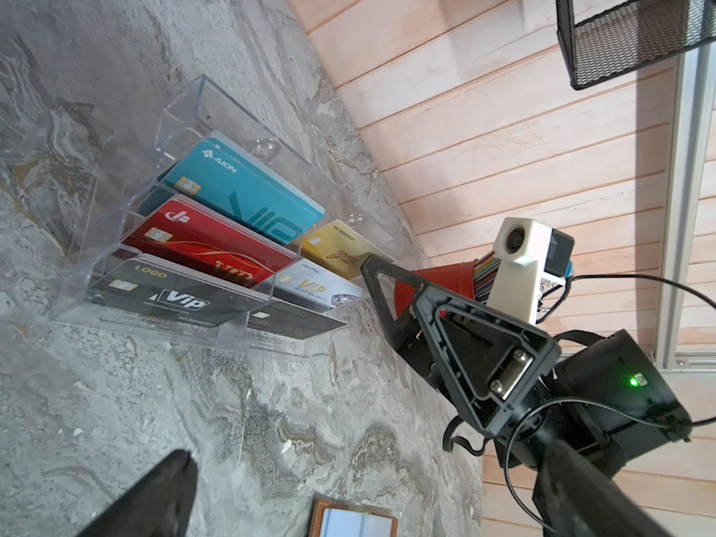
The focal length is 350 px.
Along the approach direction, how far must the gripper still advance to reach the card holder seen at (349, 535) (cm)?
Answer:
13 cm.
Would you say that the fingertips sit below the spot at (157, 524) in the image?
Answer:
No.
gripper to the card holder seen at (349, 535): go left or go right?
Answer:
Left.
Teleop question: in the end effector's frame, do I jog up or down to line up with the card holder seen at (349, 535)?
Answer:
Down.
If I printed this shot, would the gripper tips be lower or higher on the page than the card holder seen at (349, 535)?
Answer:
Higher.
